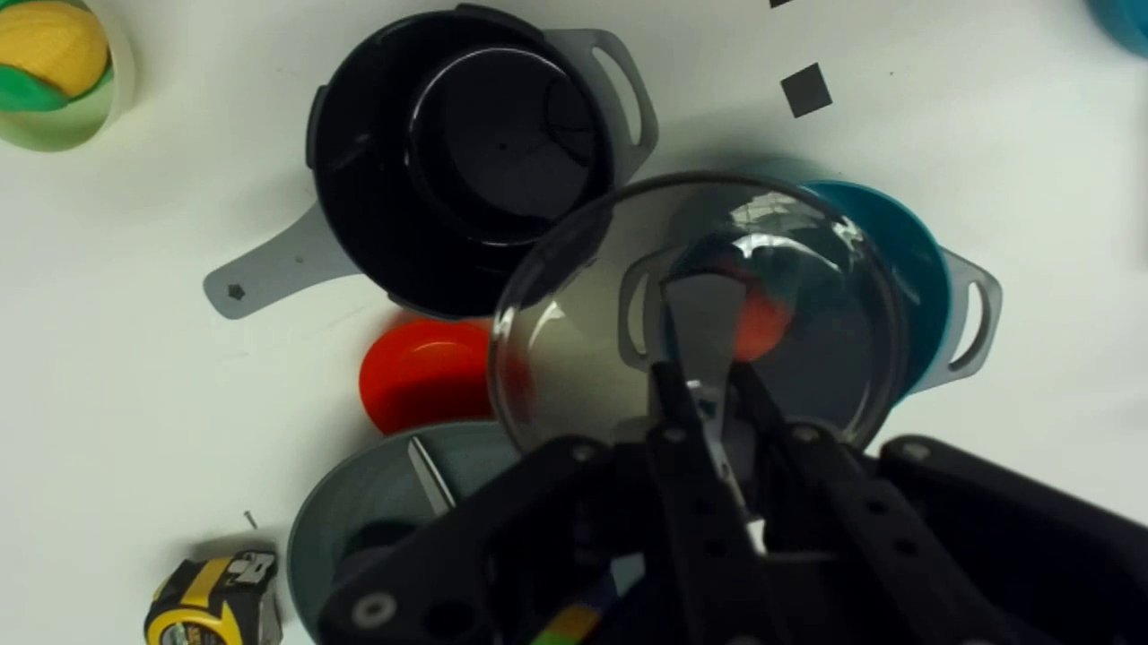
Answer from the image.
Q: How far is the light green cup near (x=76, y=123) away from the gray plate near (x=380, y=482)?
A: 223 mm
